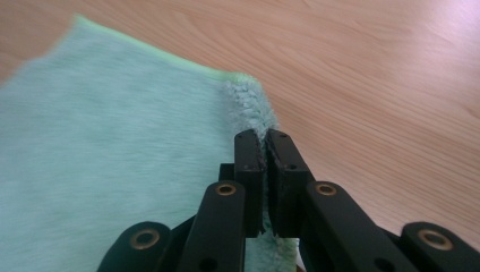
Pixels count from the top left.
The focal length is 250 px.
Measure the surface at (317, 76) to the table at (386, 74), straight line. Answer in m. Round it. around 0.04 meters
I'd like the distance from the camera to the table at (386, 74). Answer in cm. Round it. around 15 centimeters
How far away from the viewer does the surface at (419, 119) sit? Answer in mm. around 133 millimeters
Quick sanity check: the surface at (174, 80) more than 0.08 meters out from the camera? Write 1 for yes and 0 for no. 1
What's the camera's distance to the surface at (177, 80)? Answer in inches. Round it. around 7 inches
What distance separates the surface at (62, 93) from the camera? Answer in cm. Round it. around 17 centimeters
